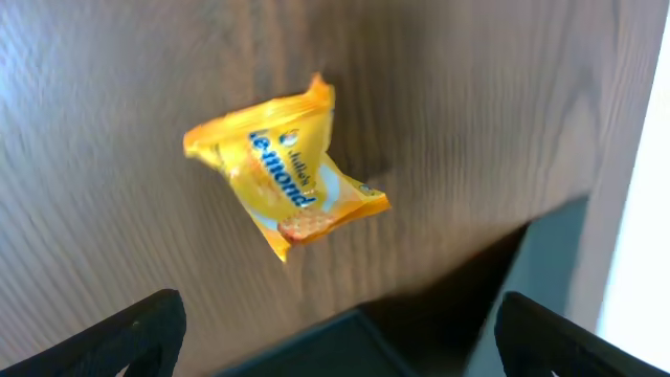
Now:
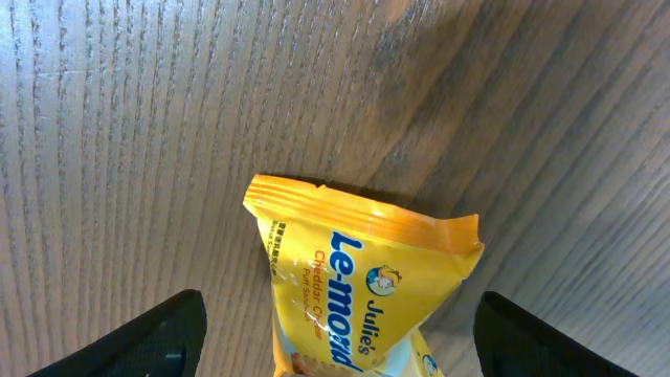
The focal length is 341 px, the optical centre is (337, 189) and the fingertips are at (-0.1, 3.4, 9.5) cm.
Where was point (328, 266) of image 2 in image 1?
[255, 149]
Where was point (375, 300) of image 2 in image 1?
[291, 149]
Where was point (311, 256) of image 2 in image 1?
[243, 150]
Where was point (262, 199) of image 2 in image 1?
[196, 141]
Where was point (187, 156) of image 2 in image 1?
[133, 148]
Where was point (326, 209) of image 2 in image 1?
[237, 124]
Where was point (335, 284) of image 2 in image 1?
[266, 155]
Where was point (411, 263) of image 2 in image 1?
[300, 119]
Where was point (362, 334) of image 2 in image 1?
[298, 173]
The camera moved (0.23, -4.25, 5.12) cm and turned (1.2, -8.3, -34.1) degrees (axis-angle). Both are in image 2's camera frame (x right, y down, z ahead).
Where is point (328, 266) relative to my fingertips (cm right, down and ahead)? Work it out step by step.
Match in image 1: (255, 149)
Lens distortion: small
Corrected for the turn = (255, 149) rotated by (-1.2, 8.3, 34.1) degrees = (337, 132)
Shift in y = 132 - 266 = -134 px
Pixels from centre = 132 - 189 = -57 px
Depth = (focal length * move down - pixels from centre * move ahead) / shift = (341 * (-4.25) - (-57) * 5.12) / (-134) = (-1449.25 - (-291.84)) / (-134) = -1157.41 / (-134) = 8.6 cm
Right of the camera = (x - centre x) * depth / focal length = (328 - 337) * 8.6 / 341 = -0.2 cm
Down from the camera = (y - centre y) * depth / focal length = (266 - 189) * 8.6 / 341 = 1.9 cm
From the fingertips = (right, down, depth) - fingertips = (-0.2, 1.9, 8.6) - (-0.1, 3.4, 9.5) = (-0.1, -1.5, -0.9) cm
Would closing now pinch that exact spot? maybe
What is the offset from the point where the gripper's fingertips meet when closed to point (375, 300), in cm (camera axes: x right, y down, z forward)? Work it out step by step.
Match in image 1: (291, 149)
Lens distortion: small
Corrected for the turn = (291, 149) rotated by (-1.2, 8.3, 34.1) degrees = (366, 151)
Shift in y = 151 - 300 = -149 px
Pixels from centre = 151 - 189 = -38 px
Depth = (focal length * move down - pixels from centre * move ahead) / shift = (341 * (-4.25) - (-38) * 5.12) / (-149) = (-1449.25 - (-194.56)) / (-149) = -1254.69 / (-149) = 8.4 cm
Right of the camera = (x - centre x) * depth / focal length = (375 - 337) * 8.4 / 341 = 0.9 cm
Down from the camera = (y - centre y) * depth / focal length = (300 - 189) * 8.4 / 341 = 2.7 cm
From the fingertips = (right, down, depth) - fingertips = (0.9, 2.7, 8.4) - (-0.1, 3.4, 9.5) = (1.0, -0.7, -1.1) cm
Would closing now pinch that exact spot? maybe
